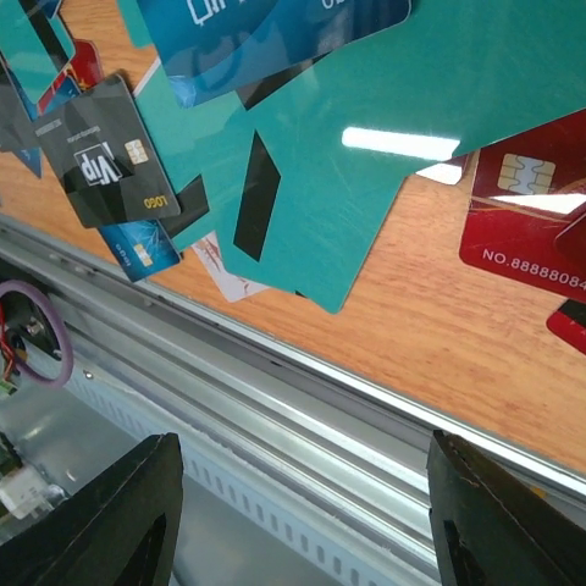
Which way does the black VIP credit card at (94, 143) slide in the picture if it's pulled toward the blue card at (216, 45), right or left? right
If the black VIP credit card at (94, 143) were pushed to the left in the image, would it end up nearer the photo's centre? no
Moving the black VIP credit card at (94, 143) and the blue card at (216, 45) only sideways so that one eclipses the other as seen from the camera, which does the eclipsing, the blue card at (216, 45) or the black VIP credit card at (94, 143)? the blue card
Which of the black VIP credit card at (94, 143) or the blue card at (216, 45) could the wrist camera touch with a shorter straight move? the blue card
